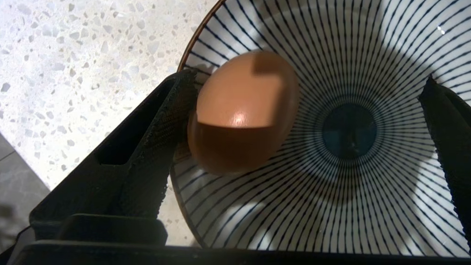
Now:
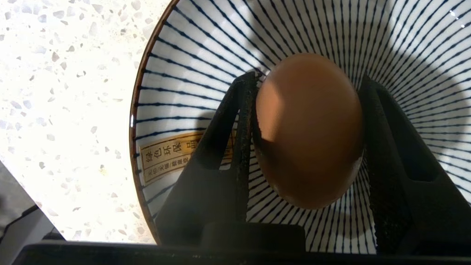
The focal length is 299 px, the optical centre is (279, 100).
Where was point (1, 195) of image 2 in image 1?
[10, 205]
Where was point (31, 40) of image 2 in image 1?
[51, 59]
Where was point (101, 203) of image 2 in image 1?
hidden
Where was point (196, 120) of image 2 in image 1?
hidden
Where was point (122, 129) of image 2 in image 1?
hidden
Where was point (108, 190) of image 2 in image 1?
hidden
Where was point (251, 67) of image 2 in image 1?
hidden
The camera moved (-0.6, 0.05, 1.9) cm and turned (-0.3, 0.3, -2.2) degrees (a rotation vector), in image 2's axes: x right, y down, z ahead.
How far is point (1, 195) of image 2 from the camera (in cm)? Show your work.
Same point in image 1: (10, 205)
Lens distortion: small
Corrected for the turn = (10, 205) rotated by (0.3, -0.3, 2.2) degrees = (4, 193)
Shift in x = 4 - 1 = 3 px, too small to triangulate
Depth ≈ 89.8 cm
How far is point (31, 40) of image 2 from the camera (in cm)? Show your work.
Same point in image 1: (51, 59)
Lens distortion: small
Corrected for the turn = (51, 59) rotated by (0.3, -0.3, 2.2) degrees = (50, 48)
Shift in x = 50 - 31 = 19 px
Pixels from centre = 50 - 279 = -229 px
Depth = (focal length × move right - pixels from centre × move ahead) / shift = (299 × (-0.6) - (-229) × 1.9) / 19 = (-179.4 - (-435.1)) / 19 = 255.7 / 19 = 13.5 cm
